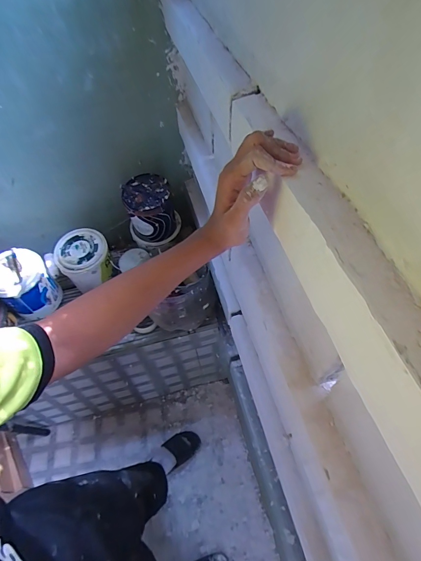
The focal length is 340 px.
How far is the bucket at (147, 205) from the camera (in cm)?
111.9
